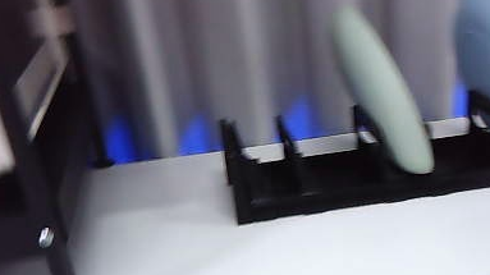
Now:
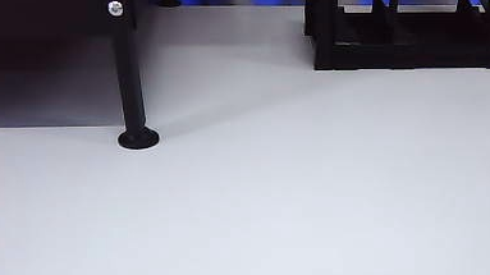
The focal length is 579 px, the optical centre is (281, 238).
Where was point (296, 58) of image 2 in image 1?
[220, 213]
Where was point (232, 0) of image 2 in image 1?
[161, 153]
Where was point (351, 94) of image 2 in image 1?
[269, 248]
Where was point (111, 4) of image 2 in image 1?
[41, 235]
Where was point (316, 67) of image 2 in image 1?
[239, 220]
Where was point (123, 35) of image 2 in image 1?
[55, 252]
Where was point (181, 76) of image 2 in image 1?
[116, 248]
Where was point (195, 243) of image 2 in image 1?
out of view
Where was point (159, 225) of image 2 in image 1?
out of view
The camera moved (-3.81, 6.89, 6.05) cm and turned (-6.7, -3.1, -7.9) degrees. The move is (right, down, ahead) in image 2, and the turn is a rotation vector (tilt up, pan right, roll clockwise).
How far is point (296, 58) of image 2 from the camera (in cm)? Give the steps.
In image 1: (220, 213)
Lens distortion: small
Corrected for the turn = (220, 213) rotated by (6.7, 3.1, 7.9) degrees = (260, 139)
Parallax in y = 139 - 58 = 81 px
Pixels from centre = 139 - 238 = -99 px
Depth = (focal length · move down - pixels from centre · move ahead) / parallax = (579 · 6.89 - (-99) · 6.05) / 81 = (3989.31 - (-598.95)) / 81 = 4588.26 / 81 = 56.6 cm
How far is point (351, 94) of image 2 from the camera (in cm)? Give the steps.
In image 1: (269, 248)
Lens distortion: small
Corrected for the turn = (269, 248) rotated by (6.7, 3.1, 7.9) degrees = (304, 181)
Parallax in y = 181 - 94 = 87 px
Pixels from centre = 181 - 238 = -57 px
Depth = (focal length · move down - pixels from centre · move ahead) / parallax = (579 · 6.89 - (-57) · 6.05) / 87 = (3989.31 - (-344.85)) / 87 = 4334.16 / 87 = 49.8 cm
